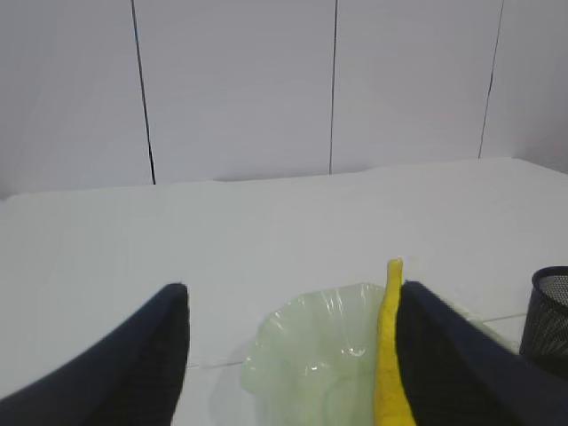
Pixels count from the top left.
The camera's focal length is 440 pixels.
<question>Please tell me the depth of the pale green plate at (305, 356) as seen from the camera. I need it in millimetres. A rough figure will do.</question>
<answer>385mm</answer>
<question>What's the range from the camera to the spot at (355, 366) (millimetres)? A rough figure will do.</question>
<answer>400mm</answer>
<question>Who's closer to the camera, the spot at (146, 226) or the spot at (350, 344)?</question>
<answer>The spot at (350, 344)</answer>
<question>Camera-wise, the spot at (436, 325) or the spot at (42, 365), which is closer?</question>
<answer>The spot at (436, 325)</answer>
